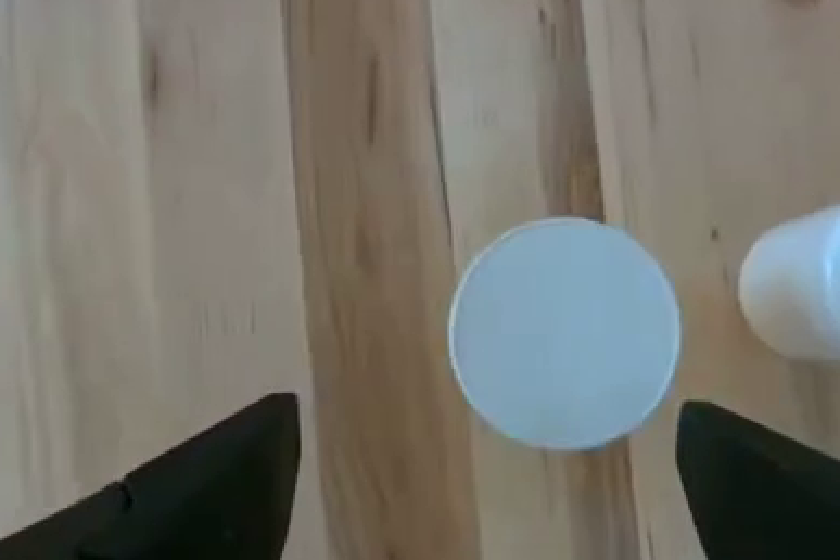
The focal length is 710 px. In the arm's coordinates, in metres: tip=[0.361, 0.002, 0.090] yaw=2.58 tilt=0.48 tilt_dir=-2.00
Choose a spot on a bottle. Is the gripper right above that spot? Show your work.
Bottle: pixel (563, 331)
Where the gripper would land: (500, 430)
Gap right in the picture ≈ 0.012 m
Gap up in the picture ≈ 0.018 m
Picture right, in the arm's axes = (cos(yaw), sin(yaw)) = (cos(2.58), sin(2.58)) = (-0.846, 0.533)
Picture up, in the arm's axes = (-sin(yaw), cos(yaw)) = (-0.533, -0.846)
Move = gap right × picture right + gap up × picture up = 0.012 × (-0.846, 0.533) + 0.018 × (-0.533, -0.846) = (-0.020, -0.009) m
New position = tip + move = (0.361, 0.002) + (-0.020, -0.009) = (0.341, -0.007) m
Distance to move = √((-0.020)² + (-0.009)²) = 0.022 m
Lined up (within 0.02 m)? 0.022 ≥ 0.02, so no
